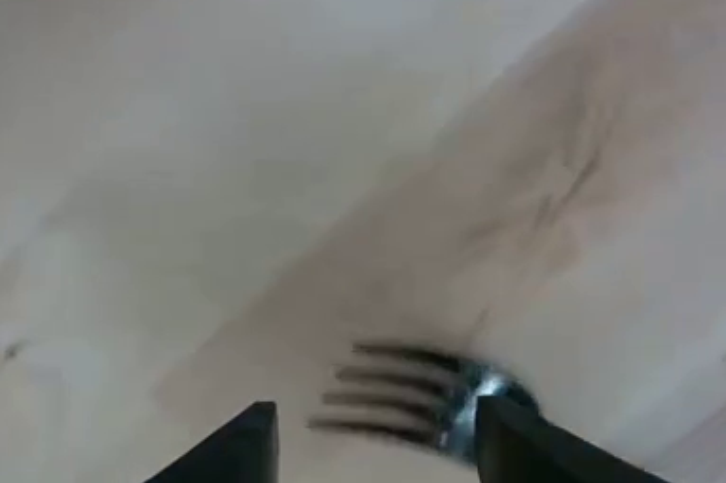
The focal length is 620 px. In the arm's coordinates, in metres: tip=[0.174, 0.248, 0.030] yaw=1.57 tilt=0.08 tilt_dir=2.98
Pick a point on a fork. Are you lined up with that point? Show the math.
Fork: at (417, 385)
Where the gripper would land: (357, 354)
Gap right in the picture: about 0.015 m
Gap up in the picture: about -0.008 m
Picture right, in the arm's axes = (cos(yaw), sin(yaw)) = (cos(1.57), sin(1.57)) = (0.001, 1.000)
Picture up, in the arm's axes = (-sin(yaw), cos(yaw)) = (-1.000, 0.001)
Move = gap right * picture right + gap up * picture up = 0.015 * (0.001, 1.000) + (-0.008) * (-1.000, 0.001) = (0.008, 0.015) m
Target = tip + move = (0.174, 0.248) + (0.008, 0.015) = (0.182, 0.263) m
Length of the move = sqrt(0.008^2 + 0.015^2) = 0.017 m
Lined up (within 0.02 m)? 0.017 < 0.02, so yes
